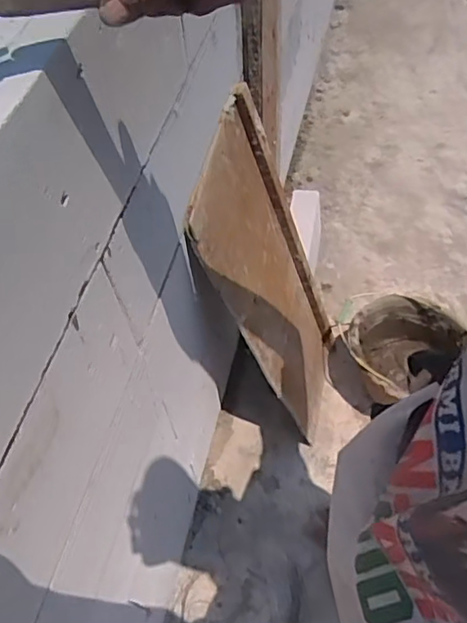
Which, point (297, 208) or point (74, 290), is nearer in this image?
point (74, 290)

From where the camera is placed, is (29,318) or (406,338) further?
(406,338)

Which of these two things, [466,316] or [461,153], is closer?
[466,316]

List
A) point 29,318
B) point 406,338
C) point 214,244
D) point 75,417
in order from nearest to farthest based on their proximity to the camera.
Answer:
point 29,318 → point 75,417 → point 214,244 → point 406,338

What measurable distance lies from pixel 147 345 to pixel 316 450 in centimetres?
82.1

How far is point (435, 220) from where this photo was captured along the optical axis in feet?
5.546

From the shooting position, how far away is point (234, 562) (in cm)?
129.8

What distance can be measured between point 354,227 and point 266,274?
2.350ft

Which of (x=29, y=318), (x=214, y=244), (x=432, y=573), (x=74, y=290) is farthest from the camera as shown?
(x=214, y=244)

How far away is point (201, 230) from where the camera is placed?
781 mm

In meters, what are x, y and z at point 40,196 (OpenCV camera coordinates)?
(-0.143, -0.086, 0.393)

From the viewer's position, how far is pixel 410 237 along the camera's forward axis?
1.674 metres

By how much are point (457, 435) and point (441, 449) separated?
1.4 centimetres

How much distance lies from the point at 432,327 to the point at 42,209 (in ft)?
3.919

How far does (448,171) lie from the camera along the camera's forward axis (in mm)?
1755

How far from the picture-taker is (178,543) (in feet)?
4.223

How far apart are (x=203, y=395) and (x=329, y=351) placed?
18.64 inches

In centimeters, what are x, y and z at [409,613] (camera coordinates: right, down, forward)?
(10.9, 18.9, 38.6)

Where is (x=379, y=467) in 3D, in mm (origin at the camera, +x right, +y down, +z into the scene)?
(112, 120, 463)

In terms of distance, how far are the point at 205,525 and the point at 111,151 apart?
1.038 m

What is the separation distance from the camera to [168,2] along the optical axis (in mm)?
327

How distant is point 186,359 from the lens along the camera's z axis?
960 mm

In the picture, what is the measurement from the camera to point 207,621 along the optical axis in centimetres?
124.3
